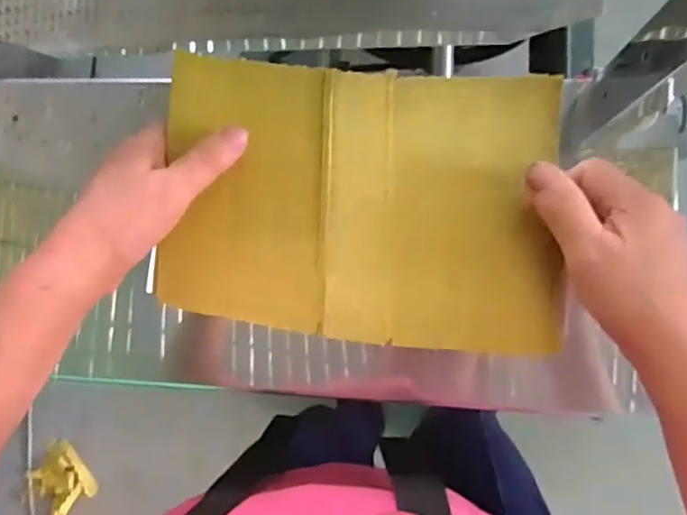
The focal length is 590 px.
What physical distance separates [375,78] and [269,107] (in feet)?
0.219

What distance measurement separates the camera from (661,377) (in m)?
0.299

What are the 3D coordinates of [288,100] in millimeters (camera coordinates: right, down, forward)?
(-34, -96, 359)

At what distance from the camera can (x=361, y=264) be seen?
353 millimetres

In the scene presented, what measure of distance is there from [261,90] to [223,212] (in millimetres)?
78

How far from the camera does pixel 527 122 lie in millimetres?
345

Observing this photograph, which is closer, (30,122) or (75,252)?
(75,252)

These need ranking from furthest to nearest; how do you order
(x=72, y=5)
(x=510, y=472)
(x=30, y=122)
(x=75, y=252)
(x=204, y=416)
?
(x=204, y=416)
(x=72, y=5)
(x=510, y=472)
(x=30, y=122)
(x=75, y=252)

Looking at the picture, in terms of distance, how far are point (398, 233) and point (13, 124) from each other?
368mm

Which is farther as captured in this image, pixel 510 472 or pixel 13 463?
pixel 13 463

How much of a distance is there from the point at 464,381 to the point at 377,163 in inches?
26.84

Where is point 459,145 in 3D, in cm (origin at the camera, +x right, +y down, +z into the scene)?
(6.8, -6.6, 35.1)

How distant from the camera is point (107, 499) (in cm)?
124.9

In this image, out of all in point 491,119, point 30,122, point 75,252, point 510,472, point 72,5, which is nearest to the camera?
point 75,252

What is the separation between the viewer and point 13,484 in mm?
1247

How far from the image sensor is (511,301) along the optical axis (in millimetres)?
345

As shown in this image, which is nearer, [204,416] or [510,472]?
[510,472]

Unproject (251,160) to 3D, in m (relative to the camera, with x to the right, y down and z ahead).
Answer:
(-0.056, -0.060, 0.362)

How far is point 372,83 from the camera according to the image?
35.6cm

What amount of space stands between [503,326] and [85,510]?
1.200 meters

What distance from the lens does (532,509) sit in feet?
1.688

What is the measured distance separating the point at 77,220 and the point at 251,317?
11.2 cm

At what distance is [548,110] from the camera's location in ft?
1.135
